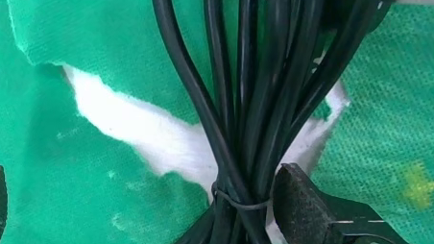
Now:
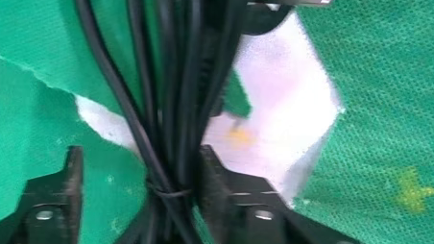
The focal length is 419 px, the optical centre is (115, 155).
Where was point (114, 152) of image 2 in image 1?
[115, 147]
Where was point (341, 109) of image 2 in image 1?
[346, 102]
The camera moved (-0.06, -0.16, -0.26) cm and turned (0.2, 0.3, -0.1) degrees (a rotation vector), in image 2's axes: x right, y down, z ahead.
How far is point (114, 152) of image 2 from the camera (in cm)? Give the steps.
In image 1: (115, 147)
Lens distortion: small
Without the rotation = (115, 147) rotated by (-0.2, -0.3, 0.1) degrees = (113, 148)
Parallax in y = 148 − 152 = -4 px, too small to triangulate
Depth ≈ 19.0 cm
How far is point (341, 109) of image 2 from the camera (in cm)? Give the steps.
In image 1: (346, 102)
Lens distortion: small
Without the rotation = (346, 102) rotated by (-0.2, -0.3, 0.1) degrees = (343, 104)
Parallax in y = 104 − 109 = -5 px, too small to triangulate
Depth ≈ 14.3 cm
